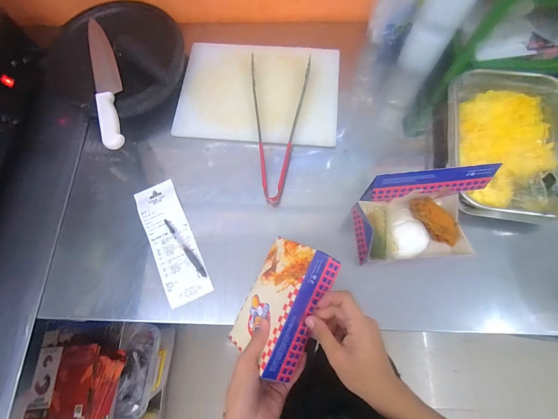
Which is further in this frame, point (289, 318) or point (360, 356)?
point (289, 318)

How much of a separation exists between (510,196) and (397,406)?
1.360ft

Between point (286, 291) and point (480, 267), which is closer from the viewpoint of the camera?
point (286, 291)

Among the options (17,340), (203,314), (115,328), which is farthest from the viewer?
(115,328)

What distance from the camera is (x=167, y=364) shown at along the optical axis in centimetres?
107.0

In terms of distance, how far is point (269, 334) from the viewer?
0.381 m

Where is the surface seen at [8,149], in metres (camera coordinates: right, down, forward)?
(-0.549, -0.122, 0.569)

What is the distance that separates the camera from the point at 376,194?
1.370 ft

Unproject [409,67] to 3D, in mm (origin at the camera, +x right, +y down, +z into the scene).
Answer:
(293, -318, 629)

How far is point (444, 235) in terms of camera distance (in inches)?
18.61

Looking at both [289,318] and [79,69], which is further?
[79,69]

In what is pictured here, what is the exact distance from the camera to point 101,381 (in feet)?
2.396

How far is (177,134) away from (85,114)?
29.4cm

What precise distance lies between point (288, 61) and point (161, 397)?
118.6 cm

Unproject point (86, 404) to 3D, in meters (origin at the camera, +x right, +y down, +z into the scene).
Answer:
(-0.482, 0.487, 0.702)

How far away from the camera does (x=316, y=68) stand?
0.631 meters

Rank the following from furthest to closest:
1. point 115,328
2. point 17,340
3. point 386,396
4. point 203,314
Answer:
point 115,328
point 17,340
point 203,314
point 386,396

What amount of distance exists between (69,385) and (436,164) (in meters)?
1.016

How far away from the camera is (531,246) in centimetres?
55.0

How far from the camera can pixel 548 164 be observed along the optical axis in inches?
20.04

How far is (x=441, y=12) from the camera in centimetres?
50.2

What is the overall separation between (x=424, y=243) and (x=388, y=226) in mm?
70

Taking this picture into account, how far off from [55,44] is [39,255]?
47.1 centimetres
